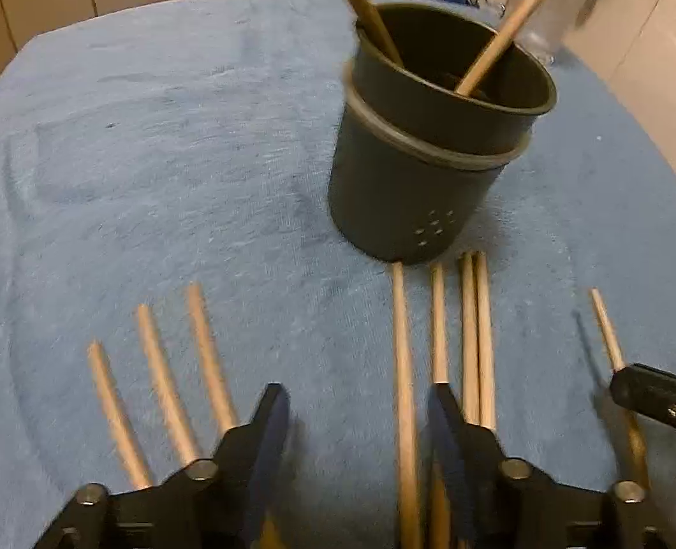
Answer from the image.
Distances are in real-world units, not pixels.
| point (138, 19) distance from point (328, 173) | 32 centimetres. |
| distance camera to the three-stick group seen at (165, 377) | 15 centimetres. |
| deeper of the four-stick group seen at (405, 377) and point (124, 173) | Point (124, 173). |
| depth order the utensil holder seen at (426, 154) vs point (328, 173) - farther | Point (328, 173). |
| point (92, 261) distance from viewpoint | 17 centimetres. |
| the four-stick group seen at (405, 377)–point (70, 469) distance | 15 centimetres. |
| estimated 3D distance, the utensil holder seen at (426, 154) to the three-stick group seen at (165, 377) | 13 centimetres. |
